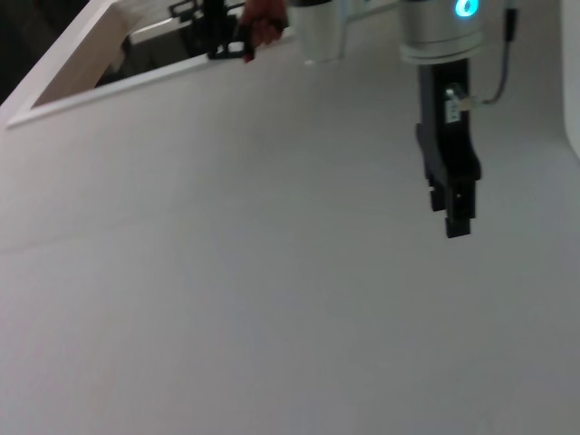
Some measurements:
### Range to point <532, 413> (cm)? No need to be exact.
40

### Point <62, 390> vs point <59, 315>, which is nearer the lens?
point <62, 390>

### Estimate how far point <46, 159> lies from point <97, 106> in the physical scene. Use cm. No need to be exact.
14

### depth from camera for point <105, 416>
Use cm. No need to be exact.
51

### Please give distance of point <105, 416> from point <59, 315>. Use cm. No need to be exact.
17

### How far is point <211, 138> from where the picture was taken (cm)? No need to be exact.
80

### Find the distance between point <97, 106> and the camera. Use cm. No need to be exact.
100

